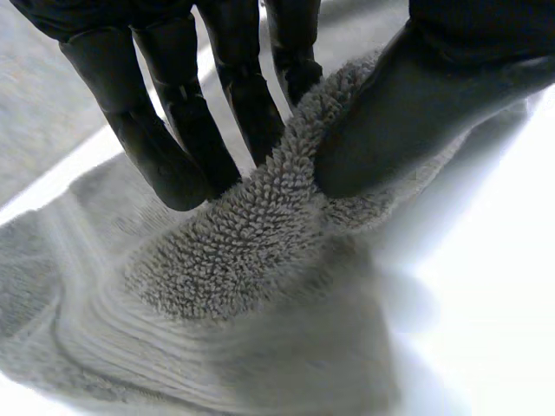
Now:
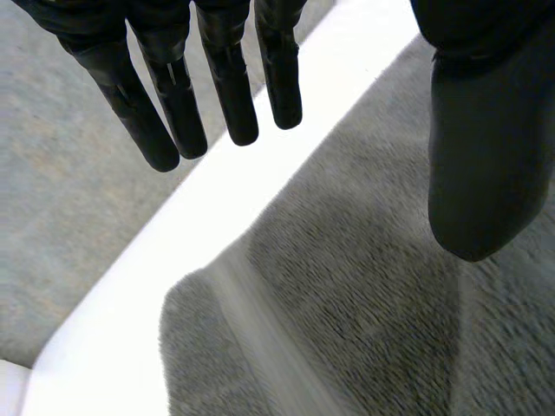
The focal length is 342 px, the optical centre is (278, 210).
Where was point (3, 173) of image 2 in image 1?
out of view
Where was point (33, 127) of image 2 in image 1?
out of view
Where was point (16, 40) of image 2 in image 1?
out of view
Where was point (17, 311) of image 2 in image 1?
out of view
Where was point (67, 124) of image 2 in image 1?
out of view
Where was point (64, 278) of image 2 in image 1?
out of view
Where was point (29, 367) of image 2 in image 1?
out of view
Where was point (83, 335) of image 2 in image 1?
out of view
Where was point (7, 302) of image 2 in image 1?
out of view
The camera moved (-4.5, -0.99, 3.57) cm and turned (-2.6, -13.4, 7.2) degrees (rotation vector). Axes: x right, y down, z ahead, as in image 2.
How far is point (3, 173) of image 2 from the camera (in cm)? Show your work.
In image 1: out of view, so can't triangulate
Depth ≈ 43.8 cm
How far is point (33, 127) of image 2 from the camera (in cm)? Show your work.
In image 1: out of view, so can't triangulate
Depth ≈ 44.2 cm
